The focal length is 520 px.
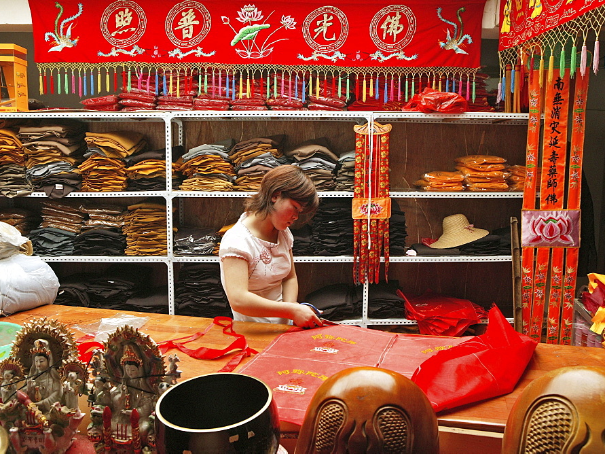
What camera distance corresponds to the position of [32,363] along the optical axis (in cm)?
80

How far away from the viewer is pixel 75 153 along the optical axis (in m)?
3.84

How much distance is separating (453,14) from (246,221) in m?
2.40

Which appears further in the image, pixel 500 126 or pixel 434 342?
pixel 500 126

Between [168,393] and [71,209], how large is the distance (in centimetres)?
350

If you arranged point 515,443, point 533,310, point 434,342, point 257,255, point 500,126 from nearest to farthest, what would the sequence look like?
point 515,443 < point 434,342 < point 257,255 < point 533,310 < point 500,126

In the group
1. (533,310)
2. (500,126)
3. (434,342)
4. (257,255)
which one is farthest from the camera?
(500,126)

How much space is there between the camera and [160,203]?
3.88m

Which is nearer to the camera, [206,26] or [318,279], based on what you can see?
[206,26]

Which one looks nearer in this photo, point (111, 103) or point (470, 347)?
point (470, 347)

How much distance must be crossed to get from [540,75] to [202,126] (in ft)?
8.04

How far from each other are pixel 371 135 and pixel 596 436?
3178 mm

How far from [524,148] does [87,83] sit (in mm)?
3475

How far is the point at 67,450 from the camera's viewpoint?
81cm

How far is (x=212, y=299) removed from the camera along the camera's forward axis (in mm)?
3710

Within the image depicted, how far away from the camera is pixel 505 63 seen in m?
3.57

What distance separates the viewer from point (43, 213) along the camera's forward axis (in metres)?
3.83

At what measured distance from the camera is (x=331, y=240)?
368 cm

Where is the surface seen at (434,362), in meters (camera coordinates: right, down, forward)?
(0.32, 0.33, 1.27)

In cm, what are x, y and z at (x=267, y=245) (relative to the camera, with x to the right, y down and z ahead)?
(-15, 8, 222)

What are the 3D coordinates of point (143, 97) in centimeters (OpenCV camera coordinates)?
(-113, -92, 367)

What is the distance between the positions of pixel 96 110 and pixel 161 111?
47 centimetres

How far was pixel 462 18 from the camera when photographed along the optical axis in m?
3.63
